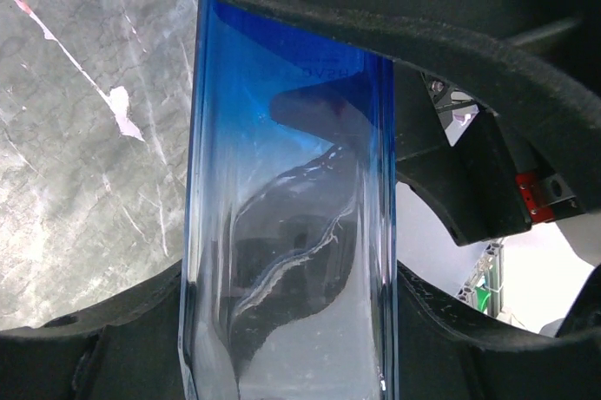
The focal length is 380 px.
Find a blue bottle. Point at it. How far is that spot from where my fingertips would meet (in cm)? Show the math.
Where the fingertips would meet: at (297, 254), depth ≈ 14.9 cm
Blue bottle: at (287, 338), depth ≈ 10.0 cm
Forward = object depth − fingertip depth = 10.0 − 14.9 = -4.9 cm
Right of the fingertips ≈ -0.1 cm
Down from the fingertips ≈ 1.7 cm
Straight-line distance = √(forward² + right² + down²) = √((-4.9)² + (-0.1)² + 1.7²) = 5.2 cm
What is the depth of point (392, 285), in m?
0.103
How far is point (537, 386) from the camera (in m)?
0.047
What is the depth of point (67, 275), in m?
0.219
